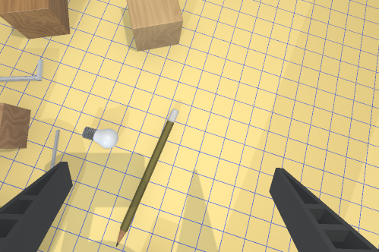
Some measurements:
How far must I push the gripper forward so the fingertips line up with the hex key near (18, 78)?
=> about 13.9 centimetres
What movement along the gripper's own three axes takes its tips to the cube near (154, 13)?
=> left: 1.8 centimetres, up: 6.5 centimetres and forward: 14.3 centimetres
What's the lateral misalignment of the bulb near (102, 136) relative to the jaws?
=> left: 6.8 centimetres
